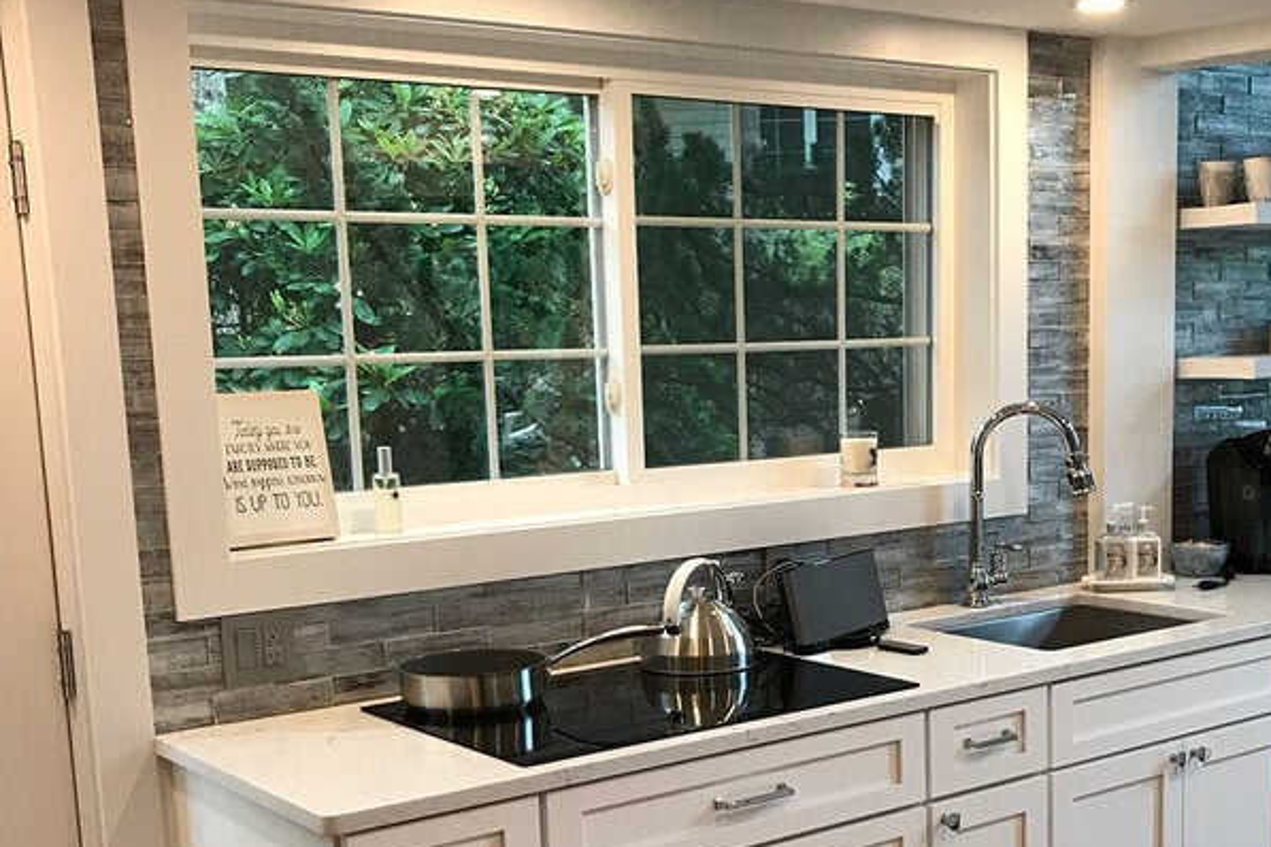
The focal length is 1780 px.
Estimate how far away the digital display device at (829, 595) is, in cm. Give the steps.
Opposite edges: (785, 613), (885, 594)
Real span ≈ 19.4 cm
Span in pixels = √((885 − 785)² + (613 − 594)²) = 102 px
Distance = focal length × real span / span in pixels = 1780 × 19.4 / 102 = 338.5 cm
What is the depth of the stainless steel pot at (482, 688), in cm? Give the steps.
Opposite edges: (399, 685), (546, 681)
Real span ≈ 23.5 cm
Span in pixels = √((546 − 399)² + (685 − 681)²) = 147 px
Distance = focal length × real span / span in pixels = 1780 × 23.5 / 147 = 284.6 cm
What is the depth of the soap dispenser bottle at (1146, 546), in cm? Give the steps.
Opposite edges: (1143, 505), (1150, 587)
Real span ≈ 18.8 cm
Span in pixels = √((1150 − 1143)² + (587 − 505)²) = 82 px
Distance = focal length × real span / span in pixels = 1780 × 18.8 / 82 = 408.1 cm
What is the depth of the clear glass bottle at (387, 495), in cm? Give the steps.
Opposite edges: (382, 445), (390, 535)
Real span ≈ 15.5 cm
Span in pixels = √((390 − 382)² + (535 − 445)²) = 90 px
Distance = focal length × real span / span in pixels = 1780 × 15.5 / 90 = 306.6 cm
